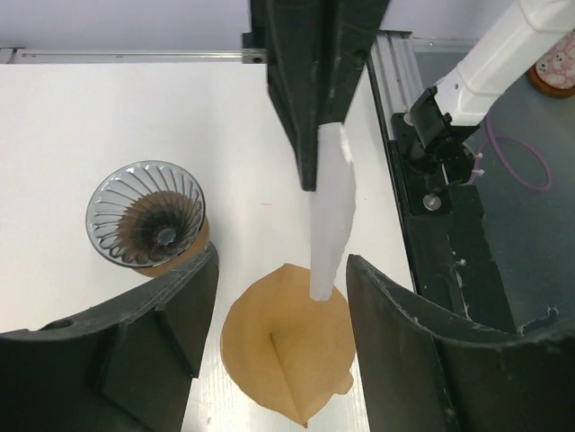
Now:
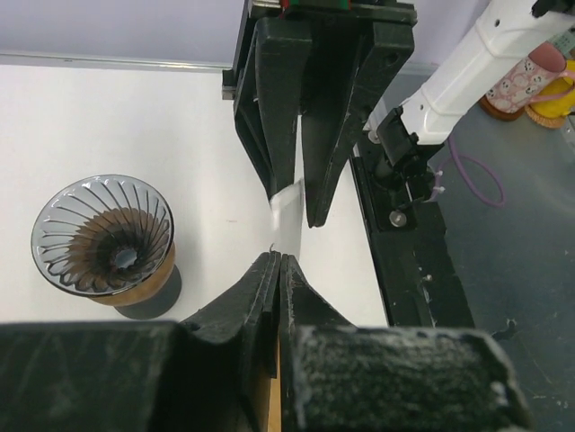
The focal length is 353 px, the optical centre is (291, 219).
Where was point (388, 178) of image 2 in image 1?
[422, 161]
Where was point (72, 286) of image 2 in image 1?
[119, 258]
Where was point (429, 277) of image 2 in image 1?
[462, 262]
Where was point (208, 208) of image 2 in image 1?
[244, 192]
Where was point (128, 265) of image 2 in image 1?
[168, 243]
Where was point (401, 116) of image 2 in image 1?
[434, 96]
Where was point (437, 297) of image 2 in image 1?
[470, 282]
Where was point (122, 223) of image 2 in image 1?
[163, 205]
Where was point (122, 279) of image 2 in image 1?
[161, 254]
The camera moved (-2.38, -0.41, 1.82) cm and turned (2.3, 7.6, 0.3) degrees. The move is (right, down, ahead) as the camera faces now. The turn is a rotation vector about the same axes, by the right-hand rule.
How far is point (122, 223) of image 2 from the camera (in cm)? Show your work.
Match in image 1: (163, 205)
Lens distortion: small
With the camera's turn undone = (163, 205) rotated by (-2.3, -7.6, -0.3) degrees = (107, 220)
Shift in x = 107 - 122 = -15 px
Pixels from centre = 107 - 291 = -184 px
Depth = (focal length * move right - pixels from centre * move ahead) / shift = (353 * (-2.38) - (-184) * 1.82) / (-15) = (-840.14 - (-334.88)) / (-15) = -505.26 / (-15) = 33.7 cm
